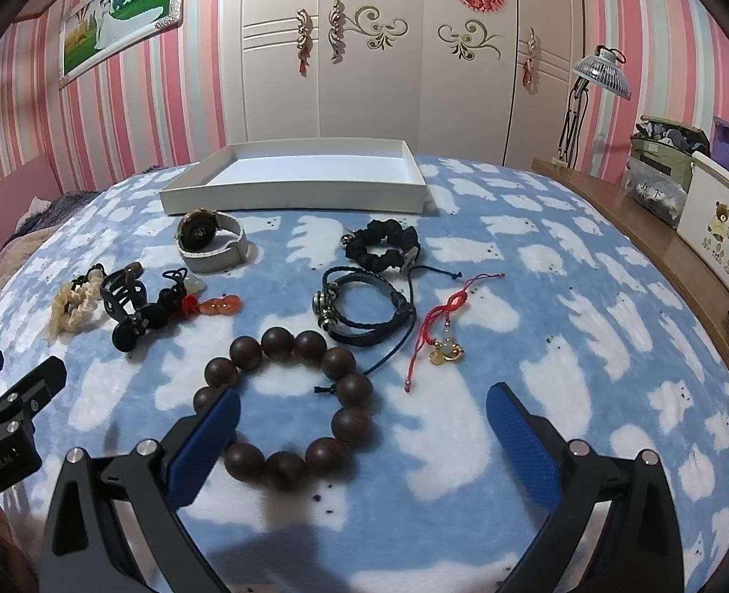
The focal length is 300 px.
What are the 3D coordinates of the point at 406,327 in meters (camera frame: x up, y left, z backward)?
(-0.020, -0.027, -0.188)

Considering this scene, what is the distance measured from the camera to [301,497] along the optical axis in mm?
108

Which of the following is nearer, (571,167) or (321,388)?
(321,388)

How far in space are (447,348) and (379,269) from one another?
83 mm

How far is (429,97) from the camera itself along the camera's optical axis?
3.196 ft

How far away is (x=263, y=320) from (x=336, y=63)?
113.4 centimetres

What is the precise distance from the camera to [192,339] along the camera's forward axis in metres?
0.174

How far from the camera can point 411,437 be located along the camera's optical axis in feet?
0.438

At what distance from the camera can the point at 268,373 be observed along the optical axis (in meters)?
0.159

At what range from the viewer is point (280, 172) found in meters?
0.415

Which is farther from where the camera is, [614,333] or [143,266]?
[143,266]

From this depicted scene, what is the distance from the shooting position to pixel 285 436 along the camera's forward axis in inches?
5.16

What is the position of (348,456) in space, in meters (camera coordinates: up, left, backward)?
(-0.072, 0.007, -0.120)

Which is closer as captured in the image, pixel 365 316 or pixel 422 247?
pixel 365 316

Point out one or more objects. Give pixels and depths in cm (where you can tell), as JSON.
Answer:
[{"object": "red cord charm", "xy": [445, 335]}, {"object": "black scrunchie", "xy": [382, 246]}, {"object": "desk lamp", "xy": [598, 76]}, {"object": "wooden side ledge", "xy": [651, 231]}, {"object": "brown bead bracelet", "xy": [288, 405]}, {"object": "empty white tray", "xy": [303, 192], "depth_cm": 30.1}]

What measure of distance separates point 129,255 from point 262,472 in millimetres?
280

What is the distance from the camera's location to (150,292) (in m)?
0.205

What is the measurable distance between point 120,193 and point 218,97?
1.449 meters
